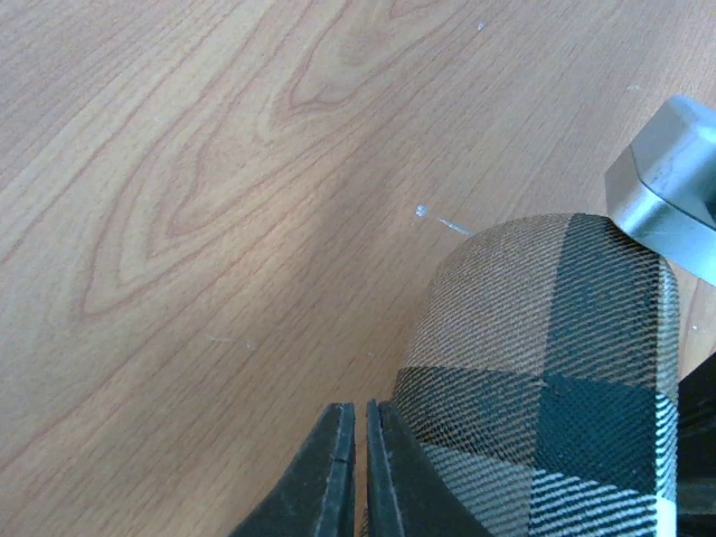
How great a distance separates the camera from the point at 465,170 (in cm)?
17.6

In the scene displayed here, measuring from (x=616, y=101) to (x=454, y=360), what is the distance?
7.31 inches

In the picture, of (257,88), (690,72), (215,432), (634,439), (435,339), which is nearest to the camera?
(634,439)

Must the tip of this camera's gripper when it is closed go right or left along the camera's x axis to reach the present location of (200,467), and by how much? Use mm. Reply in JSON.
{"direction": "left", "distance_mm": 45}

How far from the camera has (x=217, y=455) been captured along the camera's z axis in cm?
12.6

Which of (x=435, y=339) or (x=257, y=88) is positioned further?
(x=257, y=88)

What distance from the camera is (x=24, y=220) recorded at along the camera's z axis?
13.0 centimetres

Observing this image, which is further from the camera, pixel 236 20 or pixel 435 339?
pixel 236 20

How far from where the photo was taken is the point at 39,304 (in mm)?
125

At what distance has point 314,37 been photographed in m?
0.175

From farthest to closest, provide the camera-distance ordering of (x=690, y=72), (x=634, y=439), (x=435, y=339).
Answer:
1. (x=690, y=72)
2. (x=435, y=339)
3. (x=634, y=439)

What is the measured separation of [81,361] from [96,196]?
51 mm

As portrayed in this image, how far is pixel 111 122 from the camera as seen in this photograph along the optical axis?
0.144 metres

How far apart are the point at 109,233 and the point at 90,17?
0.081 metres

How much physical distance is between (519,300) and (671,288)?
0.029 m

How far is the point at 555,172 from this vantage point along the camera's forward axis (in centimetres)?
18.8

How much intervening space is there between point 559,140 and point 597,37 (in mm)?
72

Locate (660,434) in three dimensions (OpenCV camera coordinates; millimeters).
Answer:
(53, 28, 75)

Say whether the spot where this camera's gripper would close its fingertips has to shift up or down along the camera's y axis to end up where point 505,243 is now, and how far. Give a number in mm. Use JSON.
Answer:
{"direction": "up", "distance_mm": 41}

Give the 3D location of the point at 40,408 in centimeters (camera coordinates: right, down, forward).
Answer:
(-8.6, 3.8, 11.8)

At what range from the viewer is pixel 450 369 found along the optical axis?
9.7 cm

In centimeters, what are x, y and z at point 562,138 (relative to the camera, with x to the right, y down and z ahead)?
(9.3, -5.9, 19.5)

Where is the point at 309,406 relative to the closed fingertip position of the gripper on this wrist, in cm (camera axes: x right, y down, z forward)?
(-1.5, 0.8, 4.2)

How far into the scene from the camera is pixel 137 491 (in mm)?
119

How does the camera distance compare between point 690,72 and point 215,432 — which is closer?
point 215,432

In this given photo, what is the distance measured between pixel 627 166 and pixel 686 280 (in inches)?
5.48

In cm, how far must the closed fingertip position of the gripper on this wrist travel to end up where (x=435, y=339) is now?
2.7
